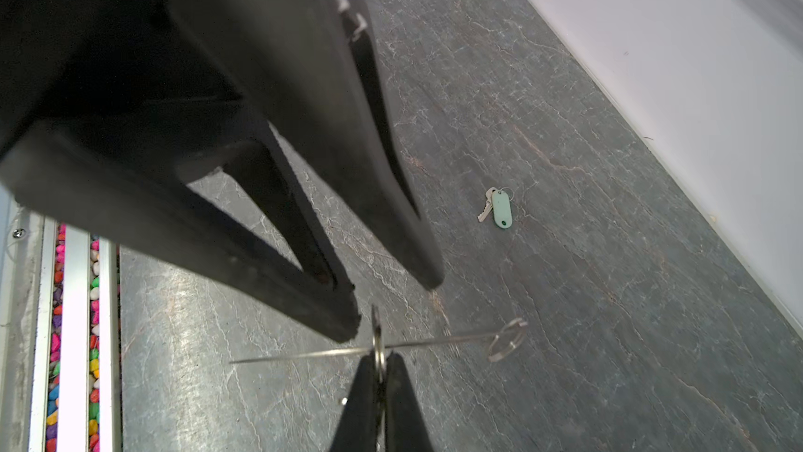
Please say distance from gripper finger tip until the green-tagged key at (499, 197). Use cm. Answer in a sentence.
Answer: The gap between the jaw tips and the green-tagged key at (499, 197) is about 34.9 centimeters.
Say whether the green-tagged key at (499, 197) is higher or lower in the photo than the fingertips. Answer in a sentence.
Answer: In the photo, the green-tagged key at (499, 197) appears higher than the fingertips.
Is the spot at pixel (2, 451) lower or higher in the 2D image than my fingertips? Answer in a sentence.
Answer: The spot at pixel (2, 451) is lower in the 2D image.
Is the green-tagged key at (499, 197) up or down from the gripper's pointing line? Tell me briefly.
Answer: Move the gripper down.
